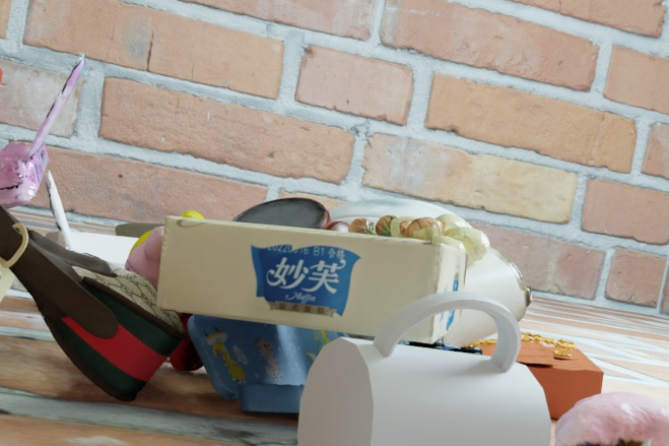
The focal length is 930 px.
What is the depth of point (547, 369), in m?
0.795
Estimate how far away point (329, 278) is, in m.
0.554
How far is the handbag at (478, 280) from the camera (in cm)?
78.3
